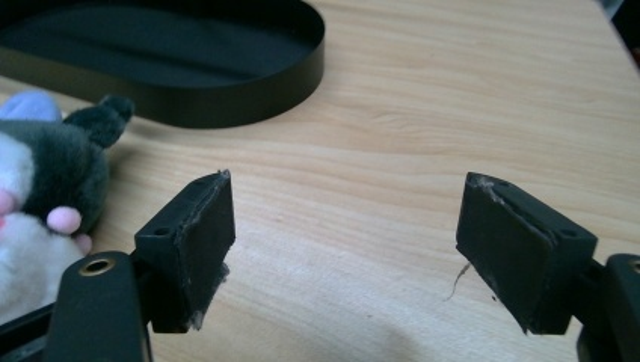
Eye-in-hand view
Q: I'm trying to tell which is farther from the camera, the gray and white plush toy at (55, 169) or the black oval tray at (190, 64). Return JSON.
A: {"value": "black oval tray"}
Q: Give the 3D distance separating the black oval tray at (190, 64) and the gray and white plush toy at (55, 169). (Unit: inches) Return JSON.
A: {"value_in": 6.1}
